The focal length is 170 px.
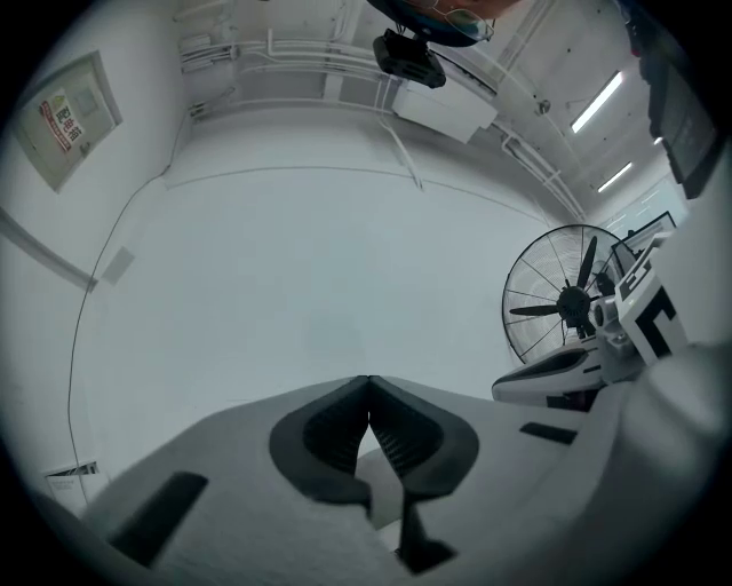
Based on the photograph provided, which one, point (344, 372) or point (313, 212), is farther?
point (313, 212)

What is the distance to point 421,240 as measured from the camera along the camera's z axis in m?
0.881

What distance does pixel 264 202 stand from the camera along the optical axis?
0.726 metres

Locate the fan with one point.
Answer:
(561, 308)

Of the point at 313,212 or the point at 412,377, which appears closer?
the point at 412,377

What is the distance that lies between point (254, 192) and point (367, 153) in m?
0.847

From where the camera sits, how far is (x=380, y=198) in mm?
918

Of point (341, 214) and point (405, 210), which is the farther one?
point (405, 210)

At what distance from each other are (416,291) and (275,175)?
99.1 cm

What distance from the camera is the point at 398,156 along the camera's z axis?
116.2 cm

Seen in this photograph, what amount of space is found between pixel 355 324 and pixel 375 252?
0.344 meters

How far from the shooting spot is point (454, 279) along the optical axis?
33.42 inches

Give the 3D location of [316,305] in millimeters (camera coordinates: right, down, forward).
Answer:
(-188, 46, 630)

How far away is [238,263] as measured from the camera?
0.599 metres

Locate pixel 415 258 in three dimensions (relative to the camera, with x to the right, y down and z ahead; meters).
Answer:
(0.244, -0.172, 0.827)

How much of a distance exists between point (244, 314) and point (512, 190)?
3159 mm

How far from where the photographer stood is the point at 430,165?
1.250m

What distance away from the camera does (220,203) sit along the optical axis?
2.170 ft
